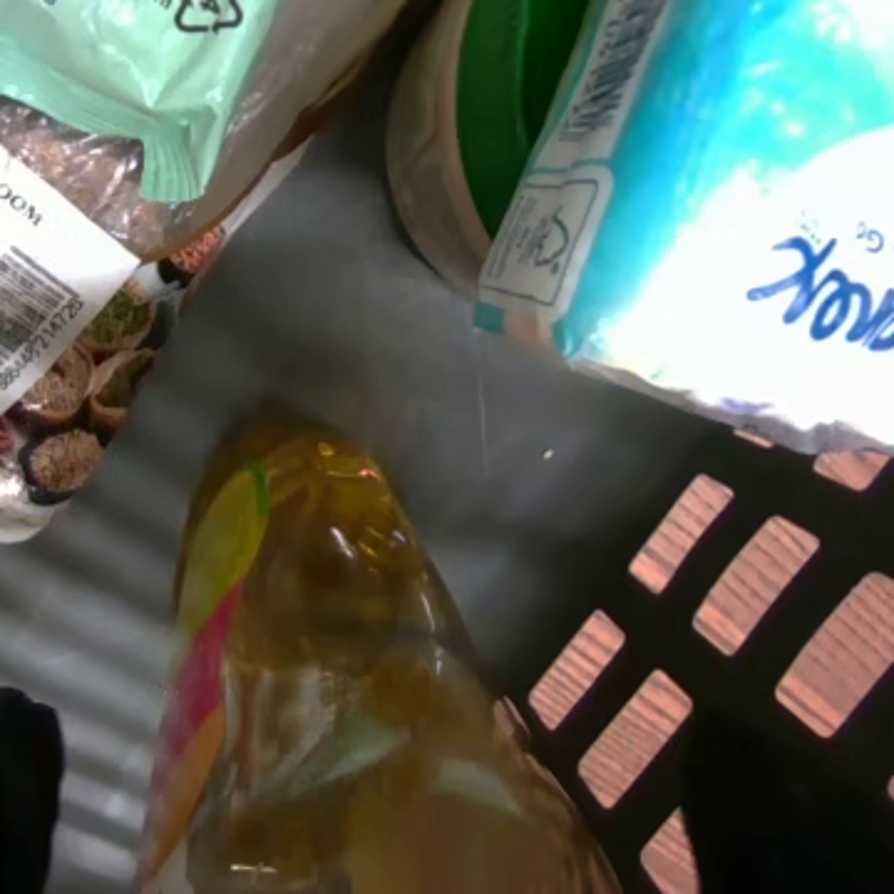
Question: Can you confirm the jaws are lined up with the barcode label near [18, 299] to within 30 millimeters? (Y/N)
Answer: N

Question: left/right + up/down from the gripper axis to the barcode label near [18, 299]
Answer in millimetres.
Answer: left: 54 millimeters, up: 37 millimeters

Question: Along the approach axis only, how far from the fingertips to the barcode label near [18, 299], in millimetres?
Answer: 55 millimeters

